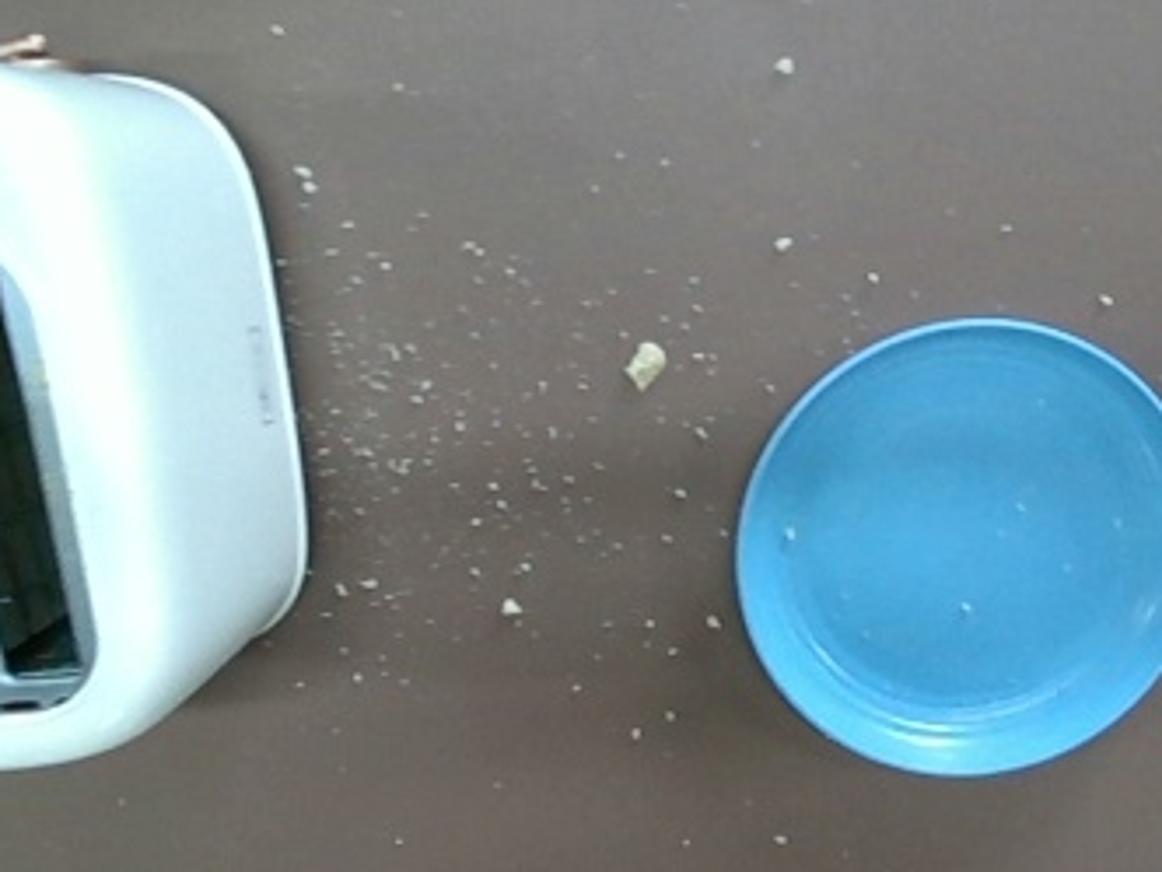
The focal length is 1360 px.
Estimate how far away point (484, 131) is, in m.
0.543
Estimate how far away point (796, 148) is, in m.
0.547
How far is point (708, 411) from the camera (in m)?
0.574
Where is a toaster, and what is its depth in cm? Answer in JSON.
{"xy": [36, 239], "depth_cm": 39.5}
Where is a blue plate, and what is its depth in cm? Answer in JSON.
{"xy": [971, 558], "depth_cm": 58.6}
